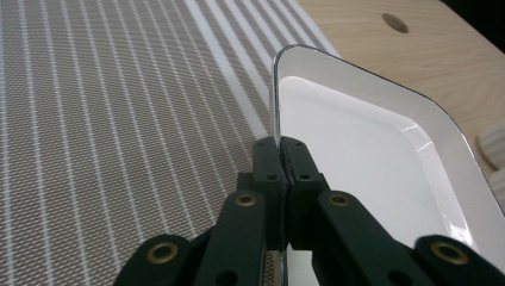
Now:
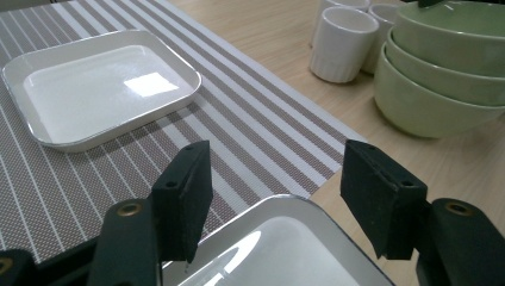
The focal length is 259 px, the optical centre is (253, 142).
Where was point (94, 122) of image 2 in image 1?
hidden
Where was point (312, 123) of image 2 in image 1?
out of view
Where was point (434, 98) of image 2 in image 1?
out of view
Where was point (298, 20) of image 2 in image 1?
[454, 97]
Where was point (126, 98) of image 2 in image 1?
hidden
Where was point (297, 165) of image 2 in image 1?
out of view
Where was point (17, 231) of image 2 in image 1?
out of view
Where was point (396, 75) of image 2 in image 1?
out of view
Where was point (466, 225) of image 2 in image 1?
on the gripper
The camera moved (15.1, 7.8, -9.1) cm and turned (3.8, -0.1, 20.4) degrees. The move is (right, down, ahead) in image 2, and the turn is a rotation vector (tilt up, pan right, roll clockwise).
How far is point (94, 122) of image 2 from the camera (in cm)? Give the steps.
Same point in image 1: hidden, so can't triangulate
Depth by eye ≈ 23.8 cm
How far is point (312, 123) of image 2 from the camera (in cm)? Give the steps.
Same point in image 1: out of view, so can't triangulate
Depth by eye ≈ 26.5 cm
